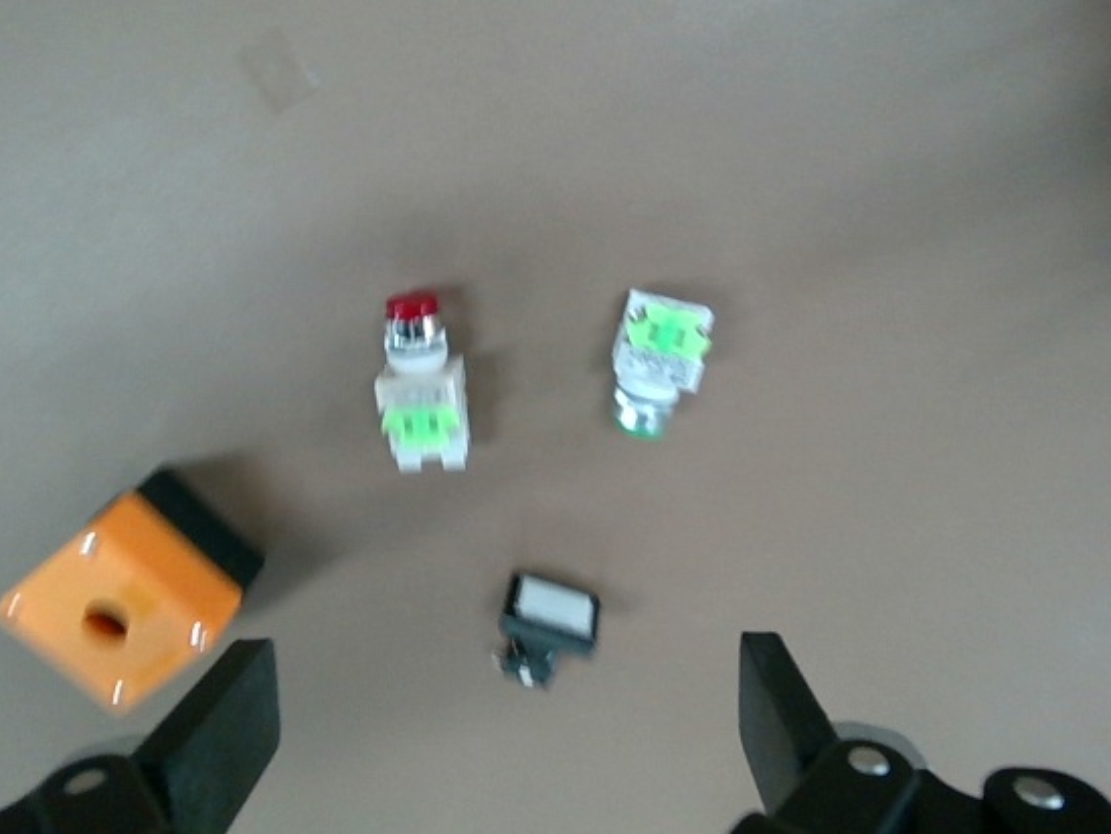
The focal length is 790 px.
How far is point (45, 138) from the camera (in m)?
0.35
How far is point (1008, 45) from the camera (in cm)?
32.3
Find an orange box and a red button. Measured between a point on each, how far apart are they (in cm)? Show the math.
Orange box: pixel (122, 588), depth ≈ 35.4 cm
Red button: pixel (417, 393), depth ≈ 35.7 cm
Offset across the image ≈ 16.1 cm
Depth offset = 35.7 - 35.4 = 0.3 cm
Total distance = sqrt(offset across the image^2 + depth offset^2) = sqrt(16.1^2 + 0.3^2) = 16.1 cm
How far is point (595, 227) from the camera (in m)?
0.35
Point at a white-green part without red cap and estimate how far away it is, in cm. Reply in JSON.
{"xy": [660, 355], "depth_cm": 34.6}
